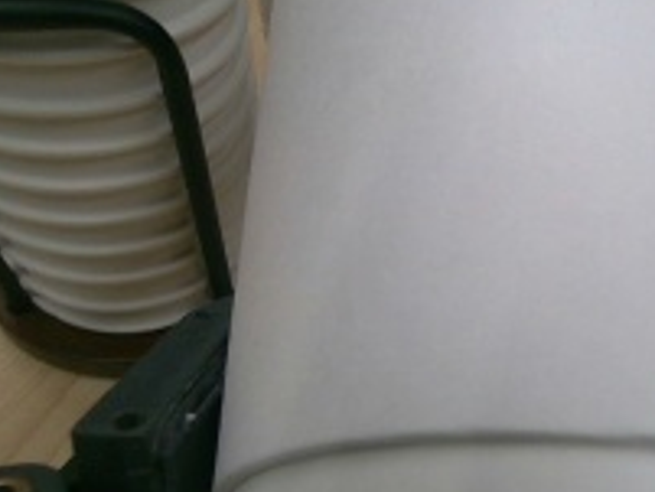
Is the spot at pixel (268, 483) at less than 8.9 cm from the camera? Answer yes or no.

Yes

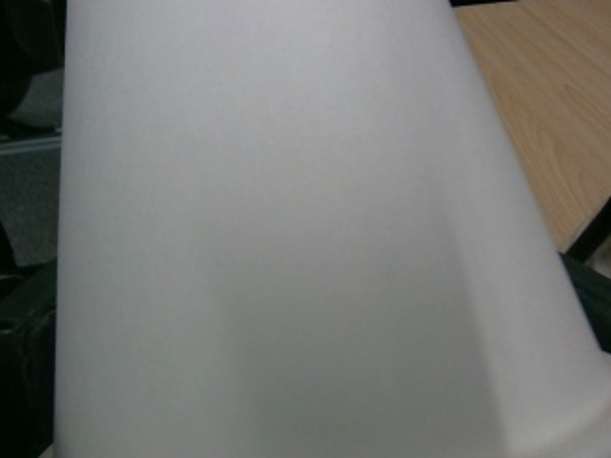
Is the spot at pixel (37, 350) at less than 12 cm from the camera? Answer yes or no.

Yes

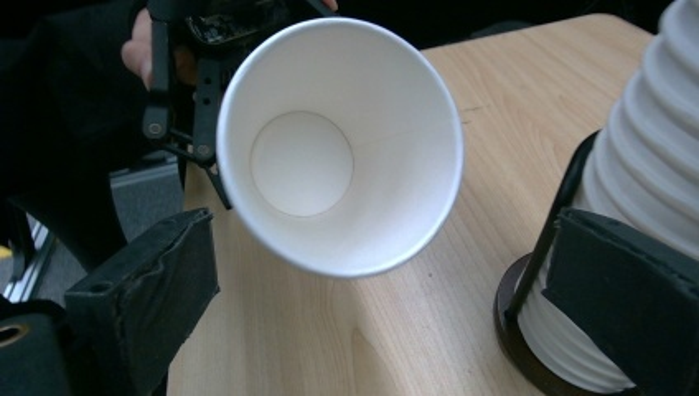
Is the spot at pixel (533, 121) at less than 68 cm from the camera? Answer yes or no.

Yes

